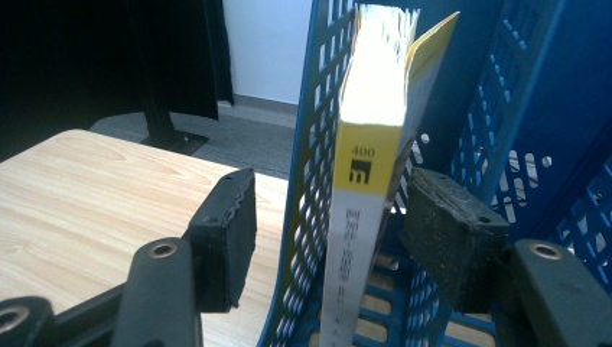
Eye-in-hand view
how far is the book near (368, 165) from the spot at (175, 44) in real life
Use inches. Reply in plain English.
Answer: ~56.7 inches
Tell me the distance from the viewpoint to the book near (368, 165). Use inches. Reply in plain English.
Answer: Close to 3.0 inches.
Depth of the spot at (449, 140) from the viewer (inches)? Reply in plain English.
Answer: Somewhere near 9.0 inches.
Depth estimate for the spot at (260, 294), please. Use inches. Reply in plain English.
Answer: That's 11.0 inches.
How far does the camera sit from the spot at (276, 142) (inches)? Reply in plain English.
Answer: Roughly 66.5 inches.
